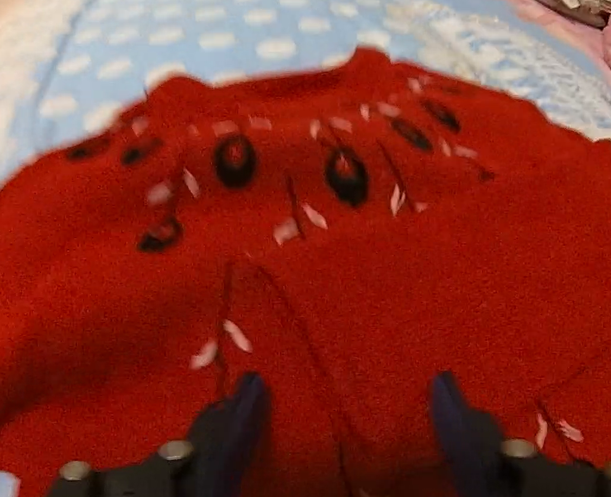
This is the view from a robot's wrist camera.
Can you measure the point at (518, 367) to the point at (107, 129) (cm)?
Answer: Around 25.0 centimeters.
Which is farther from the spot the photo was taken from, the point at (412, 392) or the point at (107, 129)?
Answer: The point at (107, 129).
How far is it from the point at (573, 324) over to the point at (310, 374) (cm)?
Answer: Around 12.1 centimeters.
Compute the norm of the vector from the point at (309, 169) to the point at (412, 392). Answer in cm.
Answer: Around 11.2 centimeters.
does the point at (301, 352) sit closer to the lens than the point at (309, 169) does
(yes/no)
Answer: Yes.
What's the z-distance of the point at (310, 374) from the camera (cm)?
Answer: Around 11.9 centimeters.
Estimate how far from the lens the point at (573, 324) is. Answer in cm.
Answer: Around 13.0 centimeters.
